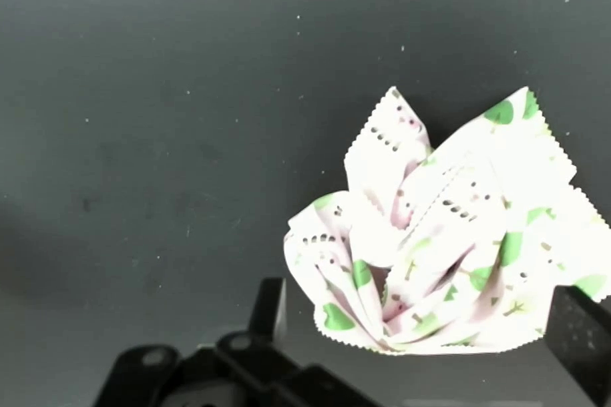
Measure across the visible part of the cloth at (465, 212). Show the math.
Real span ≈ 13.8 cm
Opposite edges: (314, 304), (564, 153)
Apparent span = √((564 - 314)² + (304 - 153)²) = 292 px
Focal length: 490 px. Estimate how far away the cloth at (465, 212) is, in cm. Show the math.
Distance = focal length × real span / apparent span = 490 × 13.8 / 292 = 23.2 cm
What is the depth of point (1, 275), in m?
0.337
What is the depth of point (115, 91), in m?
0.266
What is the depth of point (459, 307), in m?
0.223
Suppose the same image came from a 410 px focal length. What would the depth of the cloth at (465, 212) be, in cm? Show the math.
Distance = focal length × real span / apparent span = 410 × 13.8 / 292 = 19.4 cm
